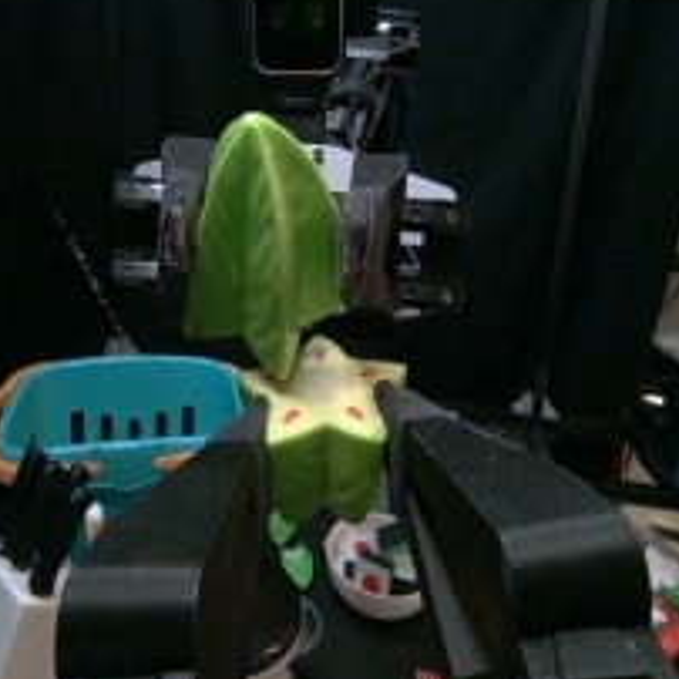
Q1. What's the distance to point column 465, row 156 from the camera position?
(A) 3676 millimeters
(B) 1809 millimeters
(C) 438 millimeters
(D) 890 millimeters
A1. (D)

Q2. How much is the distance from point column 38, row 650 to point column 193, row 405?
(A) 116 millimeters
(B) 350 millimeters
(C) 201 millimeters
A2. (B)

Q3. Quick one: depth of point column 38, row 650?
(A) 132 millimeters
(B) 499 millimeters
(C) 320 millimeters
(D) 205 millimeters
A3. (C)

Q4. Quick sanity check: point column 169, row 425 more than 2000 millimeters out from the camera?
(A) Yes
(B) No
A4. (B)

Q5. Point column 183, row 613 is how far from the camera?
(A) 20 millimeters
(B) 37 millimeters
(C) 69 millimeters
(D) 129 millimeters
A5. (C)

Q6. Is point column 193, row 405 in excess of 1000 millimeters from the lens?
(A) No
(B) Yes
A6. (A)

